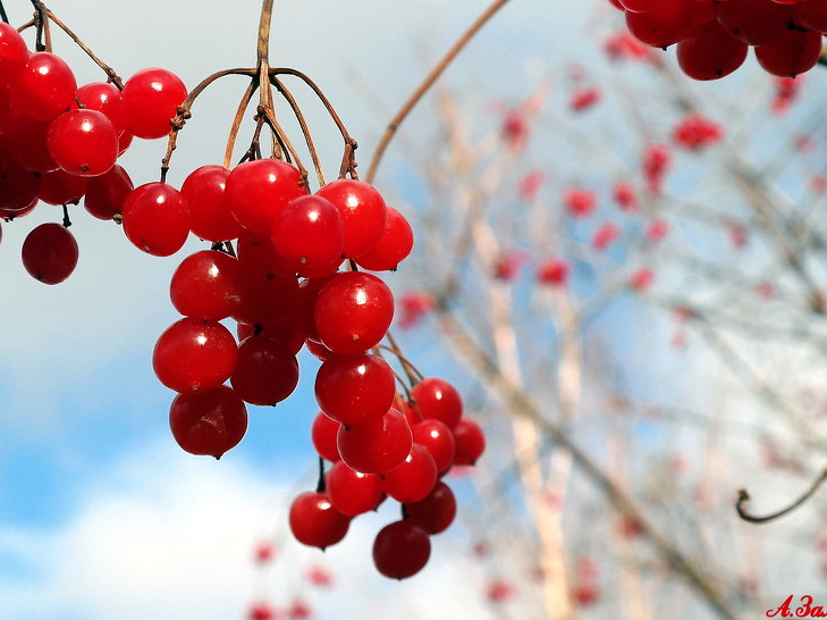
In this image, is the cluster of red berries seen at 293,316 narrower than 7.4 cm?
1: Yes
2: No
1
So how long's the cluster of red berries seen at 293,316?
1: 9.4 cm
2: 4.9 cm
2
